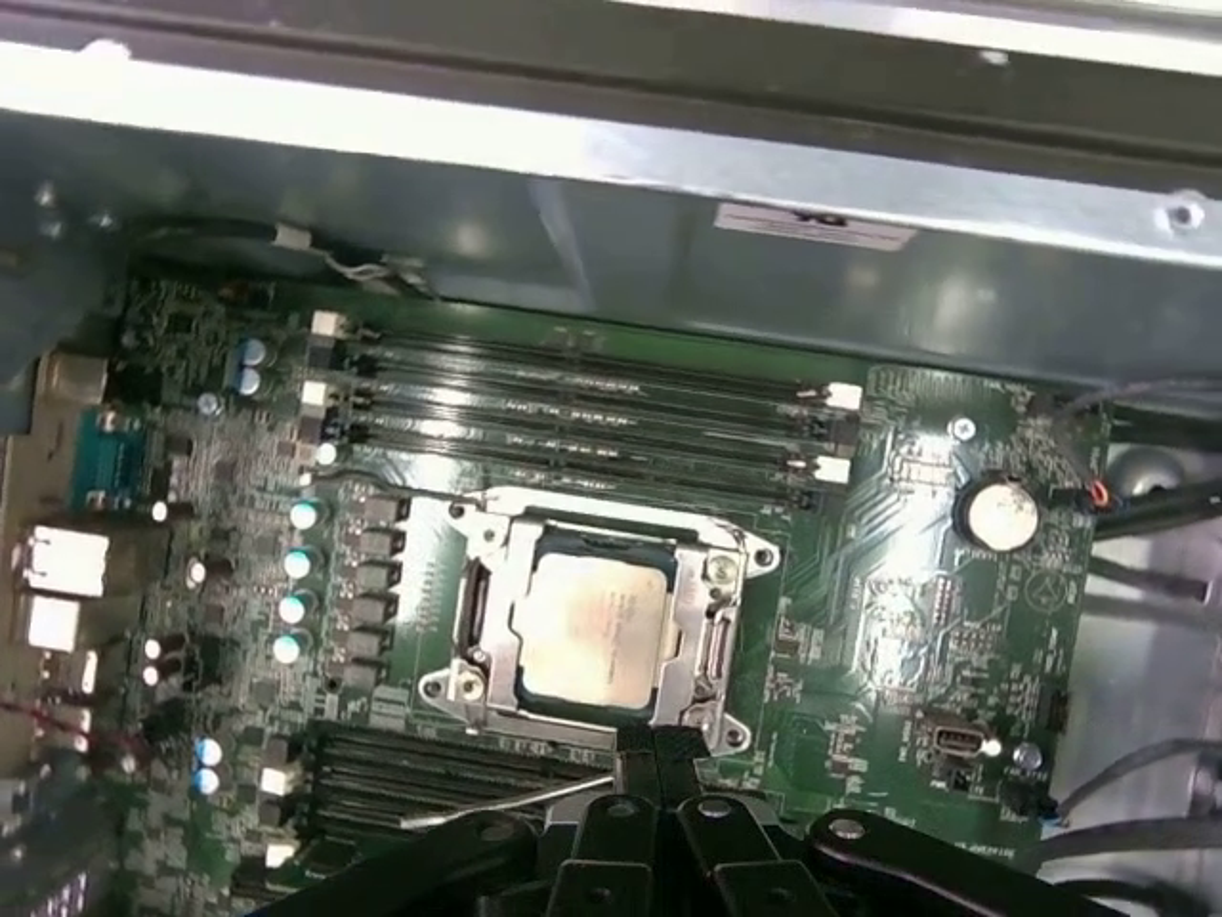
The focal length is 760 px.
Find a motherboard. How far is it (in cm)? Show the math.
Pixel: (478, 539)
Opposite edges: (140, 592), (1067, 664)
Size in the image = sqrt((1067 - 140)^2 + (664 - 592)^2) = 930 px
Physical size: about 29.1 cm
Distance = focal length * physical size / size in the image = 760 * 29.1 / 930 = 23.8 cm
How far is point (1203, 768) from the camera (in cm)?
24.1
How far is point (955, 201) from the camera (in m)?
0.079
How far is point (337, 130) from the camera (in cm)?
8.2
